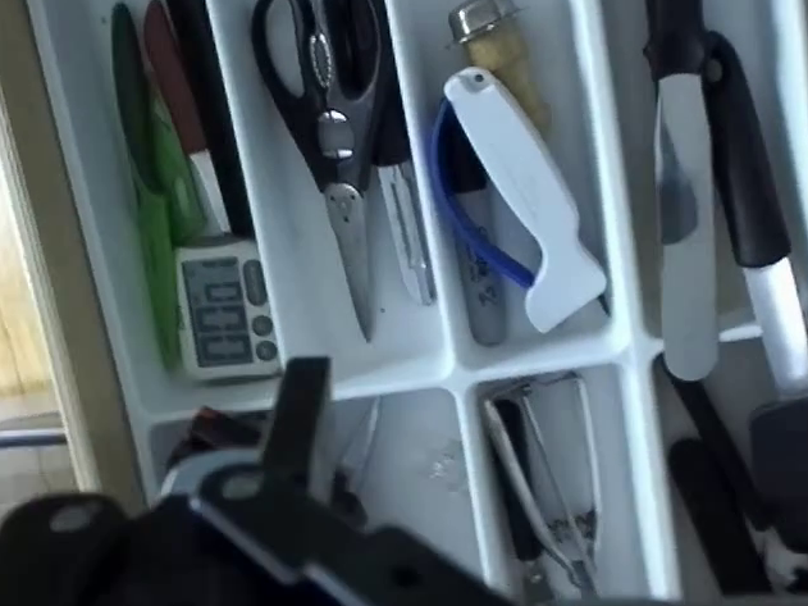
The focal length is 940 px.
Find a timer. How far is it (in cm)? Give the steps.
Location: (226, 311)
Edge pixels: (217, 236), (232, 378)
Apparent size = √((232 − 217)² + (378 − 236)²) = 143 px
Physical size ≈ 8.4 cm
Distance from the camera = focal length × physical size ÷ apparent size = 940 × 8.4 ÷ 143 = 55.2 cm
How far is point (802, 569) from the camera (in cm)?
52.9
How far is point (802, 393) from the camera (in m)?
0.466
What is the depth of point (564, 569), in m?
0.538
